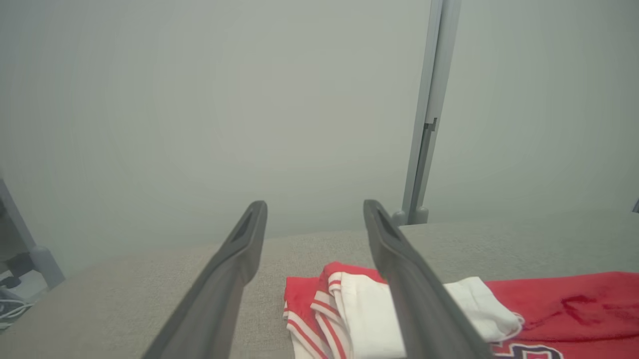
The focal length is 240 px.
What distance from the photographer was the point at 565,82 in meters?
0.627

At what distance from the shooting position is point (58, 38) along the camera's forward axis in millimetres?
415

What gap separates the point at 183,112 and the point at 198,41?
0.144 metres

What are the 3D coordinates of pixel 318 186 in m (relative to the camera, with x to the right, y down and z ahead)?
(-0.003, -0.012, 0.633)

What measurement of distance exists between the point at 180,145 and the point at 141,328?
405mm

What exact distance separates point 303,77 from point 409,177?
0.383m

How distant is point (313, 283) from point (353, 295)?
0.217 feet

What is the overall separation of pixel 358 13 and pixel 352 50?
7.2 centimetres

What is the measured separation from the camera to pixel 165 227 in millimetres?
596

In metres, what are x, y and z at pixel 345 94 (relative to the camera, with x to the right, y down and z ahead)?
(0.058, -0.222, 0.559)

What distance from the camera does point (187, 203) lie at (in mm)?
585

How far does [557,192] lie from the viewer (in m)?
0.773

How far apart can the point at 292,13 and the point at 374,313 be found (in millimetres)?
548

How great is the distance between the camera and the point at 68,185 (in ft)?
1.692

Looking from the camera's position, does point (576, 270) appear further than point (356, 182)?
No

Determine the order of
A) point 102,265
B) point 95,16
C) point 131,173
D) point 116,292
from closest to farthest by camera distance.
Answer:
point 116,292 < point 102,265 < point 95,16 < point 131,173

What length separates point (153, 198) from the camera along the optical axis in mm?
564

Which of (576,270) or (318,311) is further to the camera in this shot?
(576,270)

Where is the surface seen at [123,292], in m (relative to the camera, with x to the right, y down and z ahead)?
(-0.237, 0.122, 0.284)

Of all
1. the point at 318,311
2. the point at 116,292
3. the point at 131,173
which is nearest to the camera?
the point at 318,311

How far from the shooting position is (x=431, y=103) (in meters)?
0.611

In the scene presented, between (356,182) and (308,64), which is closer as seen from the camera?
(308,64)

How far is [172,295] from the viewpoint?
0.902ft
